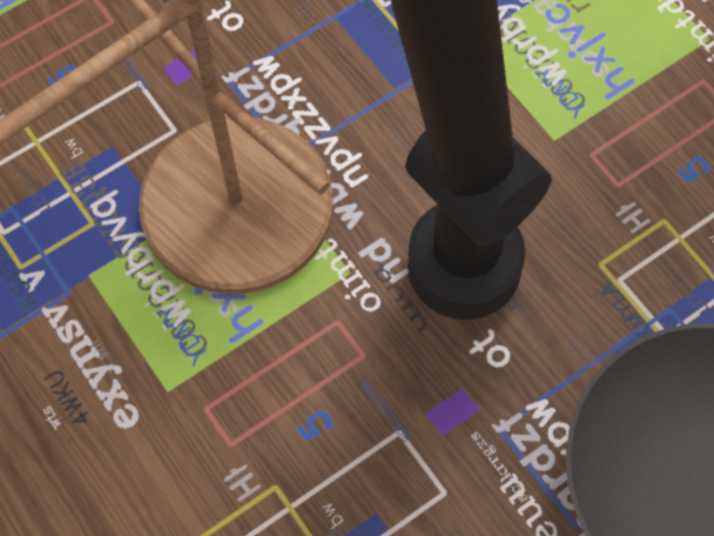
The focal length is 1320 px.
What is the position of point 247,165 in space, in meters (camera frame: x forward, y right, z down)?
(0.889, -0.074, -0.069)

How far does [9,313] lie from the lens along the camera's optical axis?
86.4 cm

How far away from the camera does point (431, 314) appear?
33.82 inches

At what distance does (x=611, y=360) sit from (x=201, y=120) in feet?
1.085

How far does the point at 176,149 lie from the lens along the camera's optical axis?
2.936 feet

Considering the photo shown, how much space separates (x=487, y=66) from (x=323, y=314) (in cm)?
31.4

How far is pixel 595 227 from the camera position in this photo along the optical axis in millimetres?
882

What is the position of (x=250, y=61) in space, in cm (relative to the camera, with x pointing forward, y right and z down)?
(93.9, -7.5, -14.6)

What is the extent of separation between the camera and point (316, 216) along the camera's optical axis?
2.865 ft

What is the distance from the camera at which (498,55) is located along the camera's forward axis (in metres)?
0.587

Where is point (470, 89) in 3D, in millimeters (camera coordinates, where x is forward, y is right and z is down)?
(591, 51, -80)

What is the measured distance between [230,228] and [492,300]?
179 millimetres

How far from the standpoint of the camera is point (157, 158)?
893 millimetres

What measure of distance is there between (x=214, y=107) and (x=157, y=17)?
0.107 meters

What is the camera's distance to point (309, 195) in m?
0.880

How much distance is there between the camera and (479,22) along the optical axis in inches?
21.27
